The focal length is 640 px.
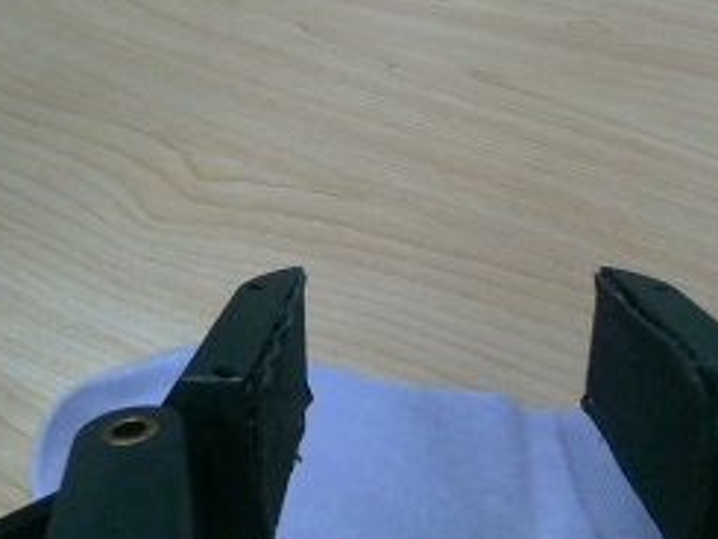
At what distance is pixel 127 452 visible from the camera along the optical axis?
66mm

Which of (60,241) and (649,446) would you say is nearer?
(649,446)

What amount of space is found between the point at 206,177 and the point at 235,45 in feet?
0.298

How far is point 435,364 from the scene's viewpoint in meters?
0.193

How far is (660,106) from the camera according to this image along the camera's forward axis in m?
0.259

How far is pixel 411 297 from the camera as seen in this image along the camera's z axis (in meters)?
0.209

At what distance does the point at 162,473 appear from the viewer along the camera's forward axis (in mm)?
62

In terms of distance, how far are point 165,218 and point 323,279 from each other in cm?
6.8

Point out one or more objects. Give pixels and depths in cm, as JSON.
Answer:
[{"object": "sock", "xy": [435, 508], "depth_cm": 16.6}]

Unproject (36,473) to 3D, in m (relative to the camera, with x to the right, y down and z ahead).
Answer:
(-0.085, 0.054, 0.172)

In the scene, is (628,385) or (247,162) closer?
(628,385)

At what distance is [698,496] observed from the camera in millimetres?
71

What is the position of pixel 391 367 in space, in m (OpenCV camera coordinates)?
(0.010, 0.030, 0.194)

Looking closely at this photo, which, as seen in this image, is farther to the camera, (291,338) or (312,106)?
(312,106)

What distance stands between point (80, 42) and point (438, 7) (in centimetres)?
17.7

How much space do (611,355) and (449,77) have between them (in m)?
0.213

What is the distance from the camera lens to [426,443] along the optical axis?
17.7 cm

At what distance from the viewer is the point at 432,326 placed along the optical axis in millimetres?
202
